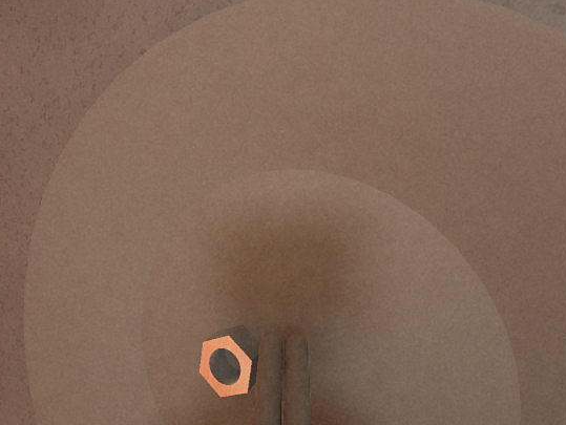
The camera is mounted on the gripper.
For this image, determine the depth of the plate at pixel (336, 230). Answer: roughly 110 mm
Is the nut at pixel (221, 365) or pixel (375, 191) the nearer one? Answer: pixel (375, 191)
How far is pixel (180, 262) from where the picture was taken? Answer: roughly 135 mm
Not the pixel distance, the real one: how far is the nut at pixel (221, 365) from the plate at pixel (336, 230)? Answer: roughly 65 mm
